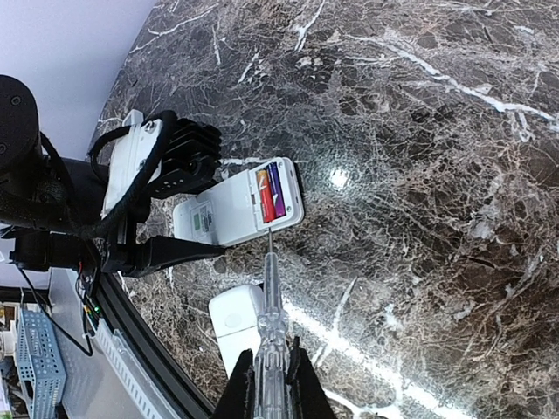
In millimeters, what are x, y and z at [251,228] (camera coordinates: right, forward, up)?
(-16, 232, -14)

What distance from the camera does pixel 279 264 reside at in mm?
230

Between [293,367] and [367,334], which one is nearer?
[293,367]

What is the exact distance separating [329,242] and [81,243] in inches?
17.86

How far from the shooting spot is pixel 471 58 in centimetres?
16.2

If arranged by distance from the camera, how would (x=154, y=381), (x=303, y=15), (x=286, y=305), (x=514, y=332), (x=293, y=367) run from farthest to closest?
(x=154, y=381) → (x=303, y=15) → (x=286, y=305) → (x=514, y=332) → (x=293, y=367)

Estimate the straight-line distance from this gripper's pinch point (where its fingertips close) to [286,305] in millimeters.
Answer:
129

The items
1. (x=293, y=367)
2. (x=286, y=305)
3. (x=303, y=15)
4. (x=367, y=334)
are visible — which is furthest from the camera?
(x=303, y=15)

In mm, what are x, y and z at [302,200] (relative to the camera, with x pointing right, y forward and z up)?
(24, 227, 7)

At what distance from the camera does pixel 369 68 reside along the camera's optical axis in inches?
8.24

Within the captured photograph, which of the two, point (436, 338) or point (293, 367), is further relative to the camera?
point (436, 338)

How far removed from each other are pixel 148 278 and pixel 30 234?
241 millimetres

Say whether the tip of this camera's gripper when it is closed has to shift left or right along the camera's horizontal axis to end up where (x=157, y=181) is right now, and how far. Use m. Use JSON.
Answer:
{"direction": "left", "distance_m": 0.061}

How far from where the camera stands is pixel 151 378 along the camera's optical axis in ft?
1.002

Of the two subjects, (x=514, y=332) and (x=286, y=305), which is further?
(x=286, y=305)

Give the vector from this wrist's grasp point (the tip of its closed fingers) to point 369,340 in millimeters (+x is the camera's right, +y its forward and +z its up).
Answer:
(64, 85, -34)

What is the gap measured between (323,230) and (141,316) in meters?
0.260

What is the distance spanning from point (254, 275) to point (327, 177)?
0.322 feet

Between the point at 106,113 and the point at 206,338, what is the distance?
0.494 m

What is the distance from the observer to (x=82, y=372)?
0.436 m

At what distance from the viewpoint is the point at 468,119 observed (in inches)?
6.35

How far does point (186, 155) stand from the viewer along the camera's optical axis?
0.485 ft

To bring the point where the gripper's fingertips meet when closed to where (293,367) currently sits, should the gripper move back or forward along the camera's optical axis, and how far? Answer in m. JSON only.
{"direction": "back", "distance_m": 0.020}

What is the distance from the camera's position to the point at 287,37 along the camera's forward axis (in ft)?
0.874

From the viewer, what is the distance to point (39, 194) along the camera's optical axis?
0.522 feet

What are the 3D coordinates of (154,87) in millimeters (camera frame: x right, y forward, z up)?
(-181, 413, 190)

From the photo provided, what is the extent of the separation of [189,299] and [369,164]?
212 millimetres
